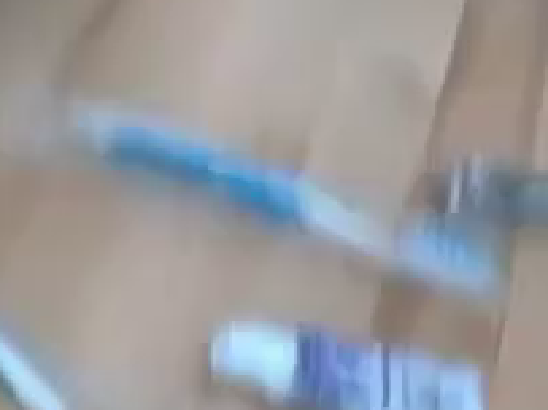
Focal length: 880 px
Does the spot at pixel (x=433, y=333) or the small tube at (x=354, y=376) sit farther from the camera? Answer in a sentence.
Ranking the spot at pixel (x=433, y=333) and the small tube at (x=354, y=376) by depth, the farther comes out as the spot at pixel (x=433, y=333).
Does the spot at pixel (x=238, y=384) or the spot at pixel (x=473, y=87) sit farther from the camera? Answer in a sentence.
Ranking the spot at pixel (x=238, y=384) and the spot at pixel (x=473, y=87) by depth, the farther comes out as the spot at pixel (x=473, y=87).
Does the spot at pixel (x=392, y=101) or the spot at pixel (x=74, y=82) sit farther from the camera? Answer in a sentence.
Ranking the spot at pixel (x=392, y=101) and the spot at pixel (x=74, y=82) by depth, the farther comes out as the spot at pixel (x=392, y=101).
